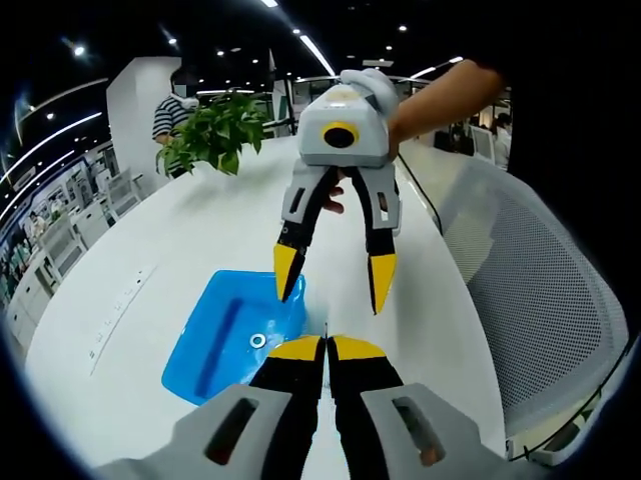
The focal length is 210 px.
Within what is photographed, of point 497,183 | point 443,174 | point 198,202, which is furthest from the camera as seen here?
point 443,174

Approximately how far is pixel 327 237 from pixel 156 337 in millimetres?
338

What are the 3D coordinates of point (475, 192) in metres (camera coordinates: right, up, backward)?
(0.286, 0.093, -0.322)

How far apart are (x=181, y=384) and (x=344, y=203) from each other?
0.46 meters

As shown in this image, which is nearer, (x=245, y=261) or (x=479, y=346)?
(x=479, y=346)

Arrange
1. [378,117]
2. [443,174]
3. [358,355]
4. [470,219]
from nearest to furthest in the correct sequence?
[358,355] < [378,117] < [470,219] < [443,174]

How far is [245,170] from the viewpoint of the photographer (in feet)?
2.79

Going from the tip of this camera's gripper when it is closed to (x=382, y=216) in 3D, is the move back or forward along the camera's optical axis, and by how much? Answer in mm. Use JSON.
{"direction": "forward", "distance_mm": 57}

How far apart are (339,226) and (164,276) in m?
0.36

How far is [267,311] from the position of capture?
25.6cm

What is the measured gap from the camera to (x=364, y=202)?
18.5 cm

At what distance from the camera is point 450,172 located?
2.94 metres

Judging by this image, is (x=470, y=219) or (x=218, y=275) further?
(x=470, y=219)

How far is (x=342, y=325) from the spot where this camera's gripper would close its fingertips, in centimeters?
12.9

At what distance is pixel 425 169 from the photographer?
303.6 cm

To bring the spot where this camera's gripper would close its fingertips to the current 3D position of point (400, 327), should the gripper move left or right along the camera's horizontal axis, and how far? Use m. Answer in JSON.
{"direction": "right", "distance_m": 0.085}

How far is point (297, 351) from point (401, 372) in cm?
15.5

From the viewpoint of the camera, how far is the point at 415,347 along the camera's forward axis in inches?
7.87

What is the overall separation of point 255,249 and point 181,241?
216 millimetres

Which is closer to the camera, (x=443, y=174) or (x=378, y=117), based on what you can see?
(x=378, y=117)

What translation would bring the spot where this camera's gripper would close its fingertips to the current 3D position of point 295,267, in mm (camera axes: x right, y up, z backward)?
(-28, 36, -64)

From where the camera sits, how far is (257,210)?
0.50 m

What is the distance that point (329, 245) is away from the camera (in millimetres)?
366

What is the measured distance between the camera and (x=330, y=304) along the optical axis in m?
0.26

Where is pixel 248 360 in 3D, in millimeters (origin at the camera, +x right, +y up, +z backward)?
(-85, -134, -199)

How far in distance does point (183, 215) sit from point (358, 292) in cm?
56.0

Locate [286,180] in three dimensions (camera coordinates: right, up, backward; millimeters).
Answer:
(-125, 200, -667)
